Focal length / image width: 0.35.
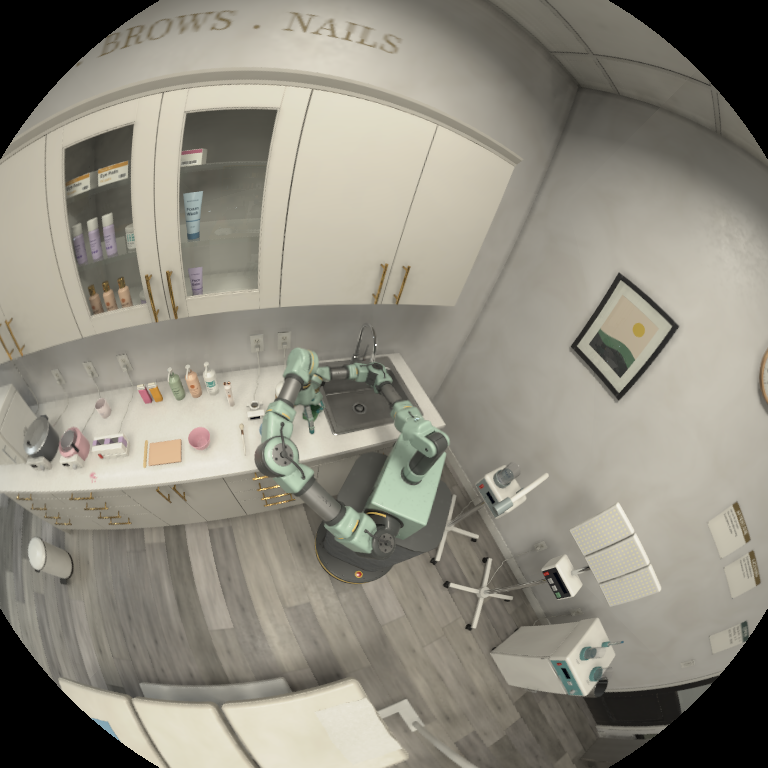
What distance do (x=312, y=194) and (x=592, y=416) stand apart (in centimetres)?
166.6

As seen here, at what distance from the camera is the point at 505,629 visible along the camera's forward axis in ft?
4.371

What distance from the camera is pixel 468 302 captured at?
5.698ft

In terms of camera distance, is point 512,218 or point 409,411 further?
point 512,218

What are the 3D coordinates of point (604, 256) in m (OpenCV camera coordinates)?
(1.167, -0.675, 0.964)

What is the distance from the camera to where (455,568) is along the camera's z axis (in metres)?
1.694

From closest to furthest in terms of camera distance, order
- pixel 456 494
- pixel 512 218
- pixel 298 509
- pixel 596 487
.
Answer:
pixel 596 487
pixel 512 218
pixel 298 509
pixel 456 494

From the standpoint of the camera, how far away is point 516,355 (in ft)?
5.393

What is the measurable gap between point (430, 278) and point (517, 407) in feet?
3.750

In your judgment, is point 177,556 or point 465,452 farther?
point 465,452

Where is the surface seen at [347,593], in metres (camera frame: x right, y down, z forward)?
(-0.247, 1.419, 1.418)

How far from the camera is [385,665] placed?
1.069 metres

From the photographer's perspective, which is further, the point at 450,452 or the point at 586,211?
the point at 450,452

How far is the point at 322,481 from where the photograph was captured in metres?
1.497

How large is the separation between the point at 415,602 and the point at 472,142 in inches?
99.53

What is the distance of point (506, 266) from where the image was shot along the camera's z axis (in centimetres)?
157.6

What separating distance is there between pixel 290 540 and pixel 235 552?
16.41 inches

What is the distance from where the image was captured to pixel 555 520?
1410 mm

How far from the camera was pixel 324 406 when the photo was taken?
1.235 meters

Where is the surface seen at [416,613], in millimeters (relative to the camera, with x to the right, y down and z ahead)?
(229, 1618, 1394)

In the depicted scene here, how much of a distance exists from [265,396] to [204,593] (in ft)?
4.782

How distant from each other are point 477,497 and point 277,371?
1891 millimetres

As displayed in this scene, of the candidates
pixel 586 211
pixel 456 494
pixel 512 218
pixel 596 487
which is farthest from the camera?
pixel 456 494
